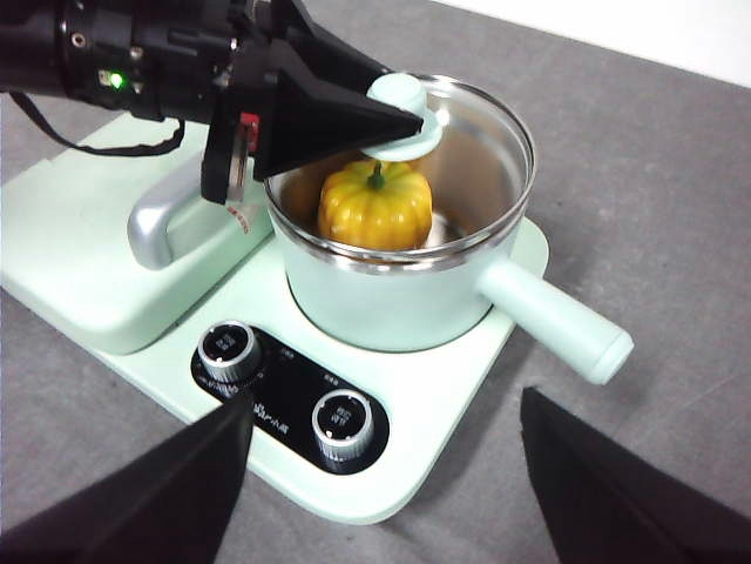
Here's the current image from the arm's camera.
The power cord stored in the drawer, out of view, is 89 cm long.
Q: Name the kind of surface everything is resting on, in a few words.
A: A plain dark grey surface
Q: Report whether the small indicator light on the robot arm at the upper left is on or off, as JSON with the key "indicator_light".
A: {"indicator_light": "on"}
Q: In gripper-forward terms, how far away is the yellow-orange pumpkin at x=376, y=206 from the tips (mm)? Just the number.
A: 234
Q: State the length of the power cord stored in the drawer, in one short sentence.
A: The power cord in the drawer is 89 cm long.
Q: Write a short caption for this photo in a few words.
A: Robot gripper above a toy cooking set
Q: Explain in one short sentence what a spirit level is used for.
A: A spirit level is used to check whether a surface is perfectly horizontal or vertical.
